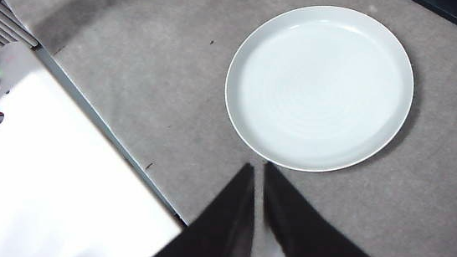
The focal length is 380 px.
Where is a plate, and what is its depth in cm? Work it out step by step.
Location: (320, 89)
Edge pixels: (225, 88), (413, 88)
Size in pixels = 413 - 225 = 188 px
Physical size ≈ 18.6 cm
Distance = focal length * physical size / size in pixels = 380 * 18.6 / 188 = 37.6 cm
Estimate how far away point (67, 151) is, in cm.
42.9
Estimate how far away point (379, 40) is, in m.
0.393
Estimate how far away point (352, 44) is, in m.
0.404
